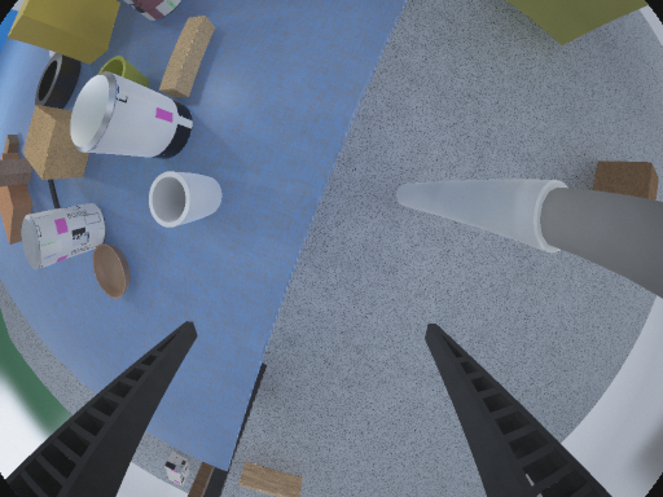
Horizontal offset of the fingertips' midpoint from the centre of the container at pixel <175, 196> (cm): 14.0 cm
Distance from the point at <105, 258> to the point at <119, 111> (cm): 25.2 cm
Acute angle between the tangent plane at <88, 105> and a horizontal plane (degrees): 0 degrees
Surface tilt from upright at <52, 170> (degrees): 0 degrees
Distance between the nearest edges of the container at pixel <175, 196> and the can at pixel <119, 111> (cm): 3.6 cm
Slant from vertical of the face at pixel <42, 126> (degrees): 90 degrees
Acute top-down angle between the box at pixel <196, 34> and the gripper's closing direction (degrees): 76 degrees
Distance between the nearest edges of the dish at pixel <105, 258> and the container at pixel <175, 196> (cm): 13.3 cm
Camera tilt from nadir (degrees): 14 degrees
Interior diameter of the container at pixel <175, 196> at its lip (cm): 3.9 cm
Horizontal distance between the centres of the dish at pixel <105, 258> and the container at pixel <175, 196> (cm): 19.6 cm
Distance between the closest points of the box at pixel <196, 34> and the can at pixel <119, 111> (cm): 0.8 cm
